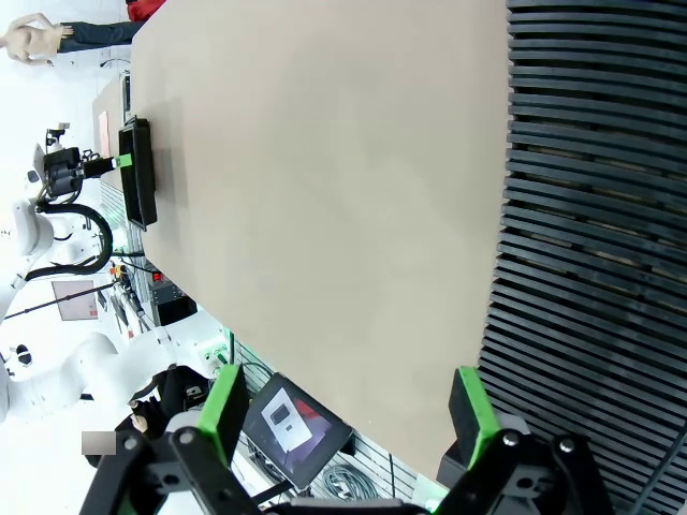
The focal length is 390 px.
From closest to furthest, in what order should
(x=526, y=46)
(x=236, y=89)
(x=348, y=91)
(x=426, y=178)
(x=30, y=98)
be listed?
(x=526, y=46) → (x=426, y=178) → (x=348, y=91) → (x=236, y=89) → (x=30, y=98)

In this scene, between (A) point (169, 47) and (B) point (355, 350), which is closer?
(B) point (355, 350)

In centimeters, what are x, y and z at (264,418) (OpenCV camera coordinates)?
(-16.2, 31.2, 73.9)

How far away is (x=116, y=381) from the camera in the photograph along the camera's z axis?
2.487ft

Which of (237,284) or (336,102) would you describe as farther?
(237,284)

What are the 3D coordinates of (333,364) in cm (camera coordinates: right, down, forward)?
(-1.1, 10.5, 40.9)

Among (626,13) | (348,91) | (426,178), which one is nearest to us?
(626,13)

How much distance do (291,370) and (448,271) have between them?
28.5cm

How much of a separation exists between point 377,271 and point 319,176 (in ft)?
0.347

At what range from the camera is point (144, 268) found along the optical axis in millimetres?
1815

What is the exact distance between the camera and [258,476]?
1014 millimetres

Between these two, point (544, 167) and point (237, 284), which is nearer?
point (544, 167)

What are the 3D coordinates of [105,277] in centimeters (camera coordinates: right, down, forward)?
(-171.9, 6.9, 241.1)

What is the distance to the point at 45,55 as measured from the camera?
194.7 centimetres

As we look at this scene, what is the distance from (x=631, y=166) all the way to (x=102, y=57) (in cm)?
370.3

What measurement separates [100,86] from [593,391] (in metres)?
3.676

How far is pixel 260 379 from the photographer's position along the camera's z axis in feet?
2.953

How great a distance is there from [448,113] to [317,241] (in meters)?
0.186

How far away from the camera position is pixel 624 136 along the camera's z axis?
143mm

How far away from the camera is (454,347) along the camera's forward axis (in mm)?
283

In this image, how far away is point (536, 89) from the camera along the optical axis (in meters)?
0.176

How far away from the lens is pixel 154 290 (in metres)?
1.893

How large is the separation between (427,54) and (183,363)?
0.920m
